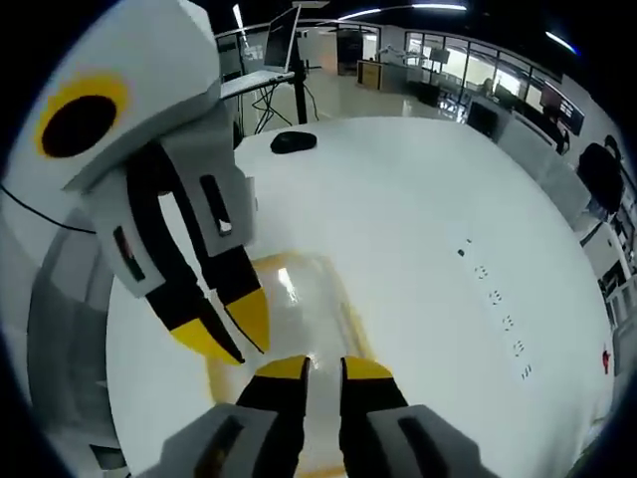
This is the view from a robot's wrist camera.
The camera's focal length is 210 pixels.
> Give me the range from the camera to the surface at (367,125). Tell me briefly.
Approximately 0.488 metres.
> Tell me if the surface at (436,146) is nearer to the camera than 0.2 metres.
no
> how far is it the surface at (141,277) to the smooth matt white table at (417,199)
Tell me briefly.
About 0.358 metres, straight-line.
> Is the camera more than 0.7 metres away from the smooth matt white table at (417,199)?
no
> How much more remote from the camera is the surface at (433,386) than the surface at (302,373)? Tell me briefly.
The surface at (433,386) is 0.080 metres farther back.
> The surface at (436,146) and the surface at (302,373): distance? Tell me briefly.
About 0.570 metres.
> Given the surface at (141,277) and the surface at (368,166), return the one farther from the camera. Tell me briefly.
The farther one is the surface at (368,166).
